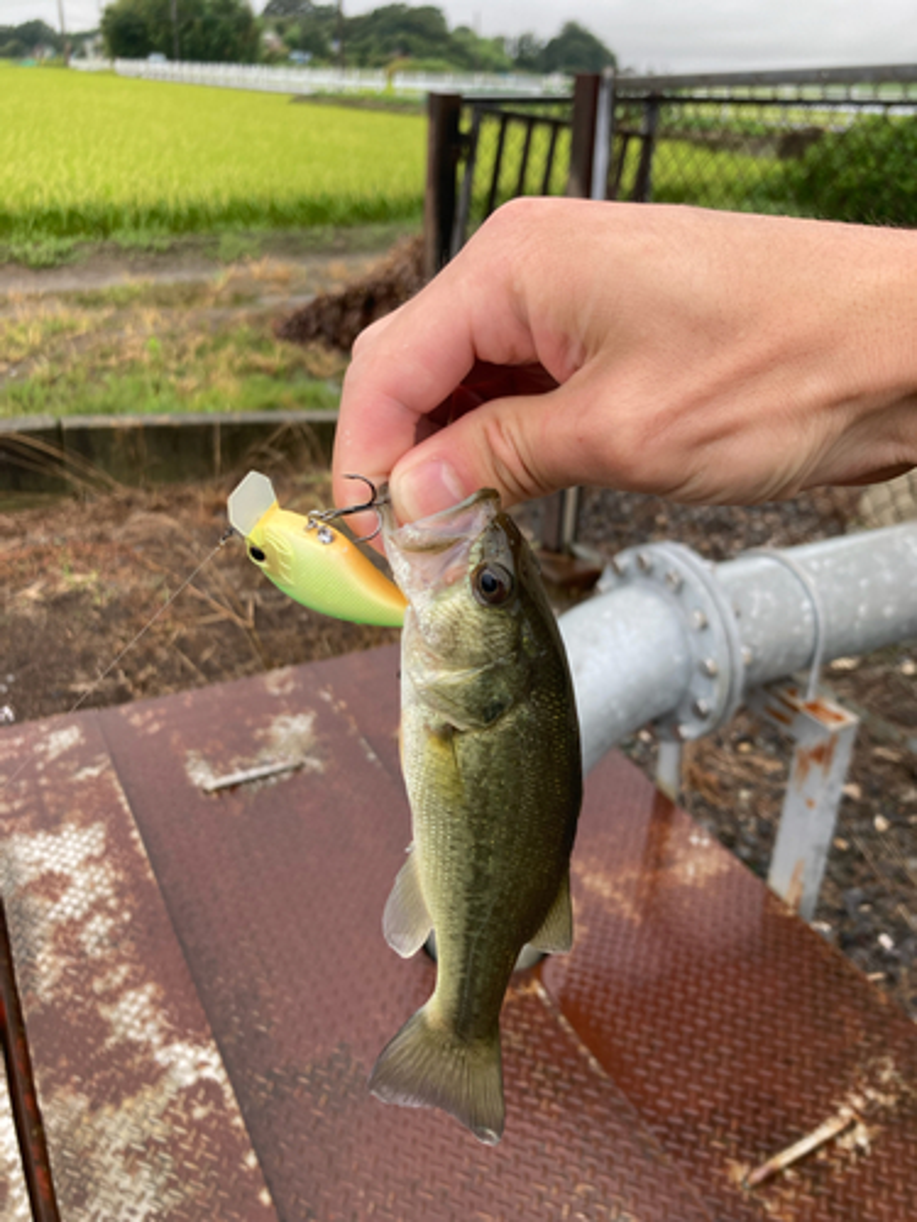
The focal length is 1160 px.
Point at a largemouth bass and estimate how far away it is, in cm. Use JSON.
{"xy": [478, 795], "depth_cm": 29.4}
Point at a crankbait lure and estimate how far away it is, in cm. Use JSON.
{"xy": [314, 558], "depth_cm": 28.8}
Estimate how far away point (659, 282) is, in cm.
28.8
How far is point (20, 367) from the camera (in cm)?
42.1
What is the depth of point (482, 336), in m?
0.310
